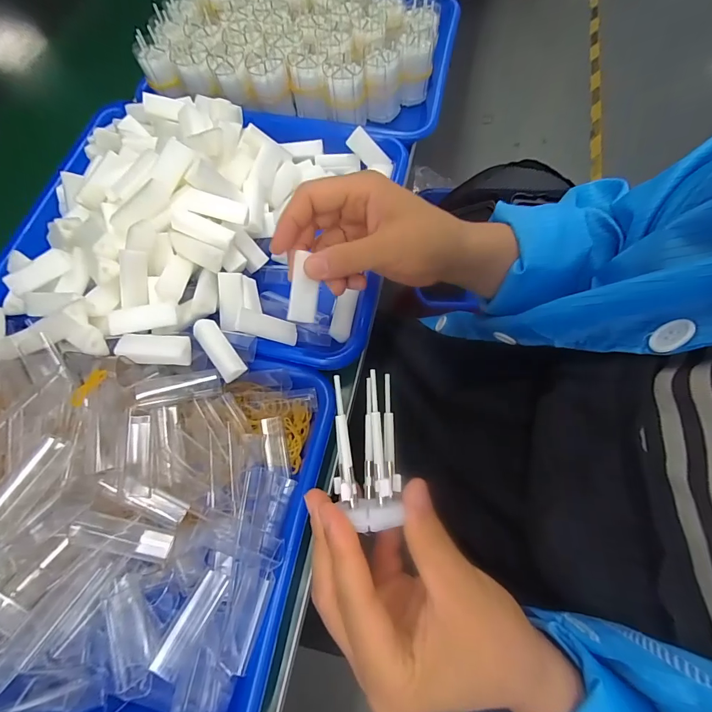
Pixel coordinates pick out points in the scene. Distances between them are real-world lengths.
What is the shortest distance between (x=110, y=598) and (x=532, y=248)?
36.4 cm

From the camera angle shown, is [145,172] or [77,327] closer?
[77,327]

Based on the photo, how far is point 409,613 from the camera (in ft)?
0.659

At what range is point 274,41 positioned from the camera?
39.8cm

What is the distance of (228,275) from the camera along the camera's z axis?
1.008 ft

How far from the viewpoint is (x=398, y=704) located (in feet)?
0.528

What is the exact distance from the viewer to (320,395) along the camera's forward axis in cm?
30.0

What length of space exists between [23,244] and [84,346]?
19.2 centimetres

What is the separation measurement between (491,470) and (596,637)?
17.4 centimetres

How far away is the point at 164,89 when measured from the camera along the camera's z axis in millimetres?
422

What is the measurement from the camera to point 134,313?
0.903 feet

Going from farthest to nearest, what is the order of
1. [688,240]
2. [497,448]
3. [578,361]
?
1. [497,448]
2. [578,361]
3. [688,240]

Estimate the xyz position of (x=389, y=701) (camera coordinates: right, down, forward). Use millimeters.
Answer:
(14, 141, 160)

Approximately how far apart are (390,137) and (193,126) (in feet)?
0.611

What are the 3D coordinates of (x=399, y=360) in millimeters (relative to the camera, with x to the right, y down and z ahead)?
(51, 6, 465)

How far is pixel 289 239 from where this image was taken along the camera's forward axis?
0.837ft

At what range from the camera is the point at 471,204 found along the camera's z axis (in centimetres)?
70.3

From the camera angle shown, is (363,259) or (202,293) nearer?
(363,259)

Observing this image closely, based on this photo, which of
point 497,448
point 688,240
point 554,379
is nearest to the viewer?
point 688,240

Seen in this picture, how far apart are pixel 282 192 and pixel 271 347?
0.521ft

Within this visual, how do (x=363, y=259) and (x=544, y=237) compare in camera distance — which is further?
(x=544, y=237)

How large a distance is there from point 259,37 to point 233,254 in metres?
0.256

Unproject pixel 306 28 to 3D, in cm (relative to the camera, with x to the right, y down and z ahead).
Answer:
(-5.1, -33.8, 40.6)
